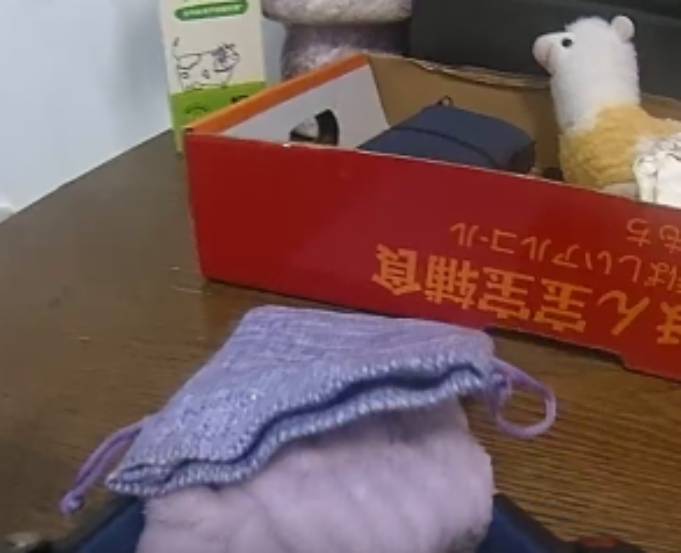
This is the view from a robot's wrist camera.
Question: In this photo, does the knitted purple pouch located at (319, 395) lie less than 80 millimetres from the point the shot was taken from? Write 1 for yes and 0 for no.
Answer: 0

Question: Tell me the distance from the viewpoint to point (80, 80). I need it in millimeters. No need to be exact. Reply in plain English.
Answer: Measured from the camera, point (80, 80) is 699 millimetres away.

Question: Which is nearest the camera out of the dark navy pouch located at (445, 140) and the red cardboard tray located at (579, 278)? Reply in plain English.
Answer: Of the dark navy pouch located at (445, 140) and the red cardboard tray located at (579, 278), the lower depth value goes to the red cardboard tray.

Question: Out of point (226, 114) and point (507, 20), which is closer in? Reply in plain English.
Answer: Looking at point (226, 114) and point (507, 20), what sits nearer the lens is point (226, 114).

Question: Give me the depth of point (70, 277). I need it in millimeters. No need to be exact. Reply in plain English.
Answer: Seen from the camera, point (70, 277) lies at a depth of 316 millimetres.

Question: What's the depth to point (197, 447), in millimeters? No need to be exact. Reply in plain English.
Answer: In camera coordinates, point (197, 447) has a depth of 116 millimetres.

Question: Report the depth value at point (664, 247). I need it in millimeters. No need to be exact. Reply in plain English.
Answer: The image puts point (664, 247) at a depth of 214 millimetres.

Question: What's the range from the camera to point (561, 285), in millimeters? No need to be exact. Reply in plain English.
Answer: The camera's distance to point (561, 285) comes out to 237 millimetres.

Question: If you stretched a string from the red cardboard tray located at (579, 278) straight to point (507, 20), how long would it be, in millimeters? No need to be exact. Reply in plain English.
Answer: The distance separating the red cardboard tray located at (579, 278) and point (507, 20) is roughly 257 millimetres.

